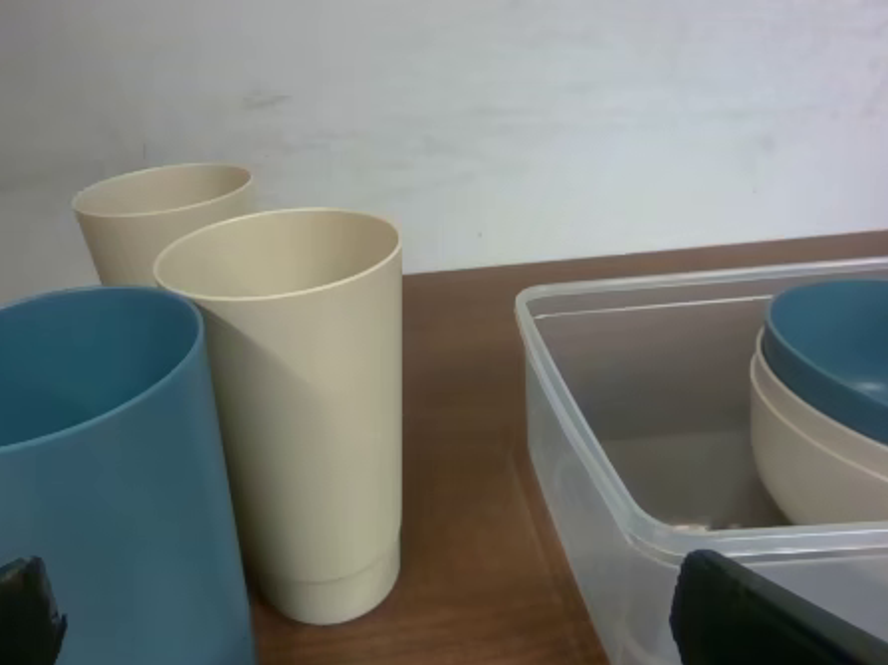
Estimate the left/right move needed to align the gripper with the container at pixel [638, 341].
right 14.7 cm
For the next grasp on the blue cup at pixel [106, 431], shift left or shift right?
left
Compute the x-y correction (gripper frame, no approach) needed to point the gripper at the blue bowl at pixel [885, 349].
right 27.8 cm; down 7.6 cm
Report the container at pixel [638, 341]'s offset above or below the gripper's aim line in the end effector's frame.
down 7.7 cm
